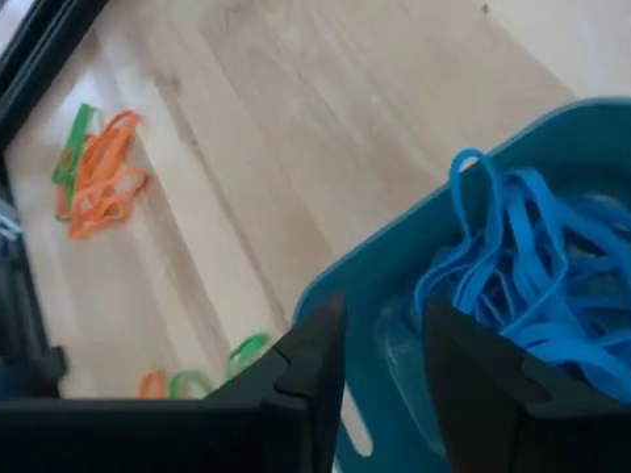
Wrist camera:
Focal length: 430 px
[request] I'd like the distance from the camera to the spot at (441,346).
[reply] 8.7 centimetres
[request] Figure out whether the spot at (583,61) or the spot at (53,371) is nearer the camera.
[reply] The spot at (583,61)
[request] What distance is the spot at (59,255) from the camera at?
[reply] 40.3 centimetres
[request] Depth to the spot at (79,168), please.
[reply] 39.0 centimetres
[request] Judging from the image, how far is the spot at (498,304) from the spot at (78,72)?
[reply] 44.7 centimetres
